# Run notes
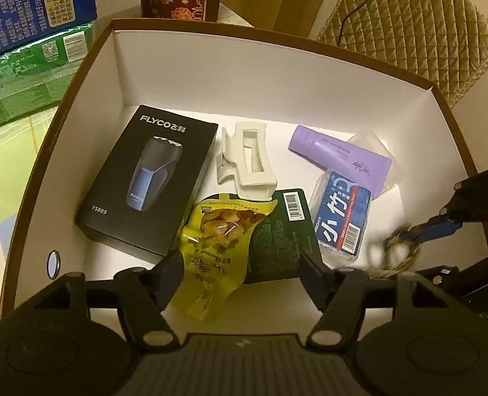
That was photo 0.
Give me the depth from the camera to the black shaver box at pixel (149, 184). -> 21.4 cm.
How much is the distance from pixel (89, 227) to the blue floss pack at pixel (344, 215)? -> 21.6 cm.
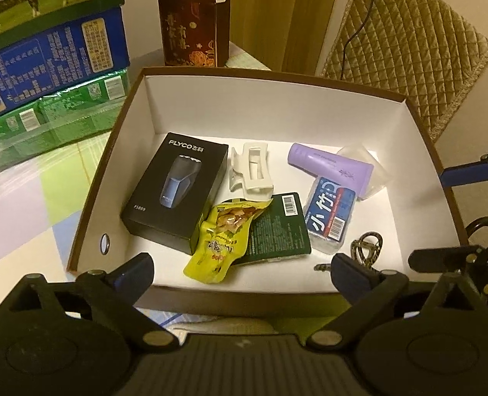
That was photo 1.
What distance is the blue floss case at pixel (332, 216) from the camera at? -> 31.1 cm.
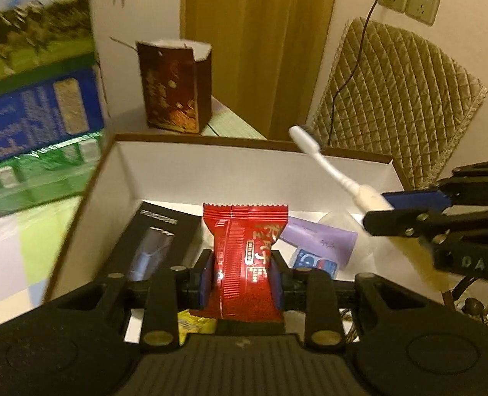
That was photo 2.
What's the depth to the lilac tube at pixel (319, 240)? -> 32.0 cm.
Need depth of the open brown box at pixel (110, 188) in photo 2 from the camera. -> 30.0 cm.
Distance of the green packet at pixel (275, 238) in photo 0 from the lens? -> 22.7 cm.
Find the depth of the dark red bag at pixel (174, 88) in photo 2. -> 41.4 cm.
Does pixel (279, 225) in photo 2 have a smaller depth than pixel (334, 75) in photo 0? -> Yep.
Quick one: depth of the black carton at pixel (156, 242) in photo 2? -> 29.7 cm.
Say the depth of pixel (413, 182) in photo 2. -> 67.8 cm.
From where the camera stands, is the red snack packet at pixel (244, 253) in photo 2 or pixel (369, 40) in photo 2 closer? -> The red snack packet at pixel (244, 253) in photo 2.
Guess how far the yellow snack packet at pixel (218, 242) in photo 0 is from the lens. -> 21.0 cm.
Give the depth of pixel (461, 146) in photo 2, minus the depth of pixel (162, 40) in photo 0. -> 36.4 cm.
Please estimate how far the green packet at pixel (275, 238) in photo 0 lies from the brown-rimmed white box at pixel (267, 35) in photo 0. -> 17.2 cm.
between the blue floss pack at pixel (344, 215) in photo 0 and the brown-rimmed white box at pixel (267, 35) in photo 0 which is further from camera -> The blue floss pack.
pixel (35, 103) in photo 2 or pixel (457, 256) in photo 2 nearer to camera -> Pixel (457, 256) in photo 2.
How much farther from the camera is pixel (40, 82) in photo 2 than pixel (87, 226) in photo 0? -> 5.3 cm.
